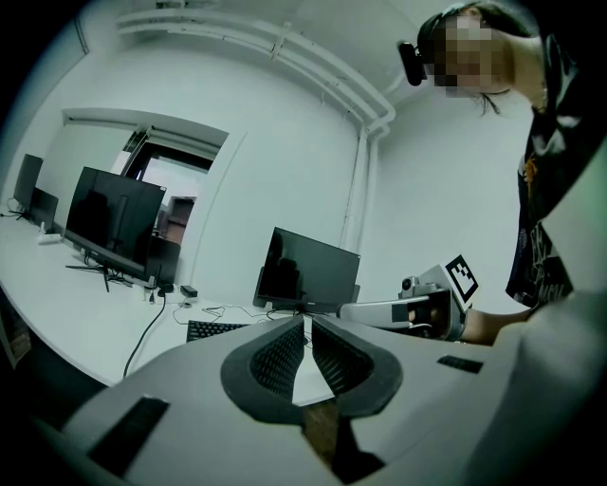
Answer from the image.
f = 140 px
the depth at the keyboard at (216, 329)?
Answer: roughly 39.7 centimetres
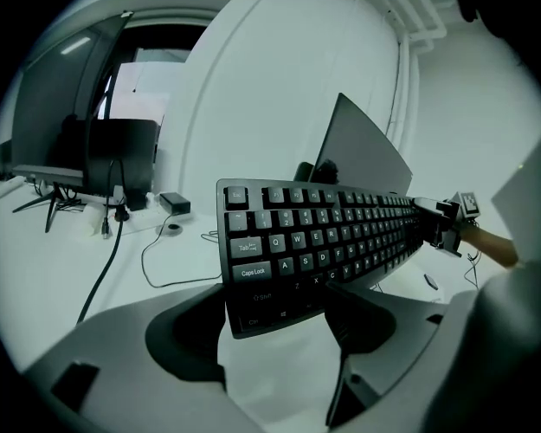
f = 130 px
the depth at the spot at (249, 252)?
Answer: roughly 9.6 centimetres
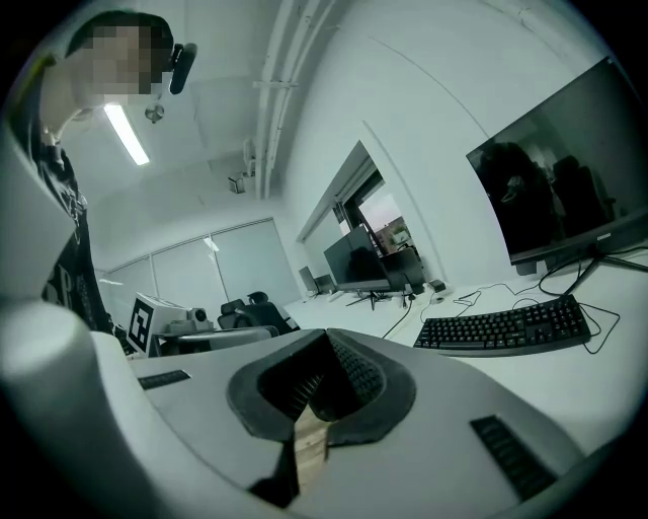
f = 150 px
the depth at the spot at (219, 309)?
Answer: roughly 218.0 centimetres
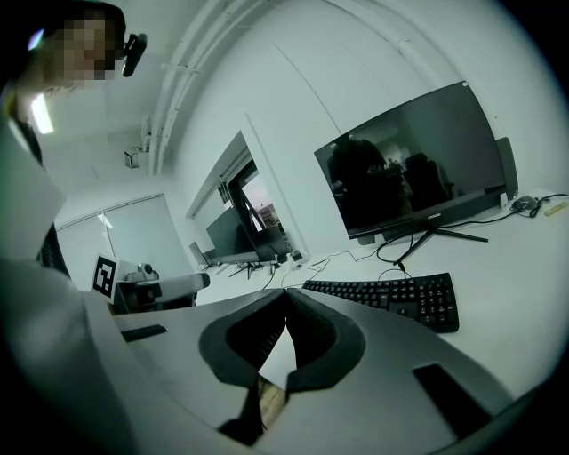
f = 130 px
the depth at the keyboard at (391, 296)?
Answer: roughly 24.1 centimetres
